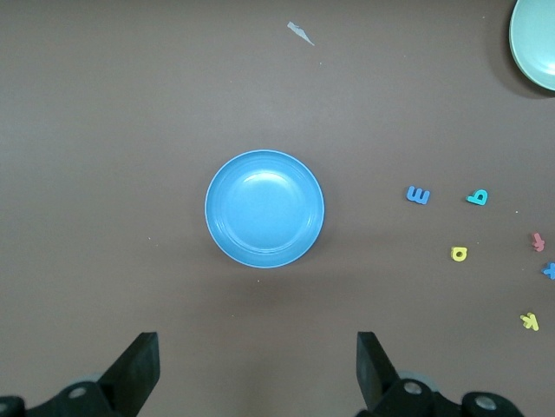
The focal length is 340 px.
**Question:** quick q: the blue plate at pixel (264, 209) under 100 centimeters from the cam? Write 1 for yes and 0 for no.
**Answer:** 1

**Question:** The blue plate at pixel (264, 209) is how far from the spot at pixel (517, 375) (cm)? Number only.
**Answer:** 55.9

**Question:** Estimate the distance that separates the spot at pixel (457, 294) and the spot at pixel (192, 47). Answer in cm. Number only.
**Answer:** 62.4

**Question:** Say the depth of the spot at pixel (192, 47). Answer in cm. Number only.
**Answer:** 54.7

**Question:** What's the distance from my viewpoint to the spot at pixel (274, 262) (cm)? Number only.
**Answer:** 57.1

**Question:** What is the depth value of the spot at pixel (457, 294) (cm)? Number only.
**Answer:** 59.8

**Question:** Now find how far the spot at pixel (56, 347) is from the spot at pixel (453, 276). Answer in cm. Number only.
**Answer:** 73.9

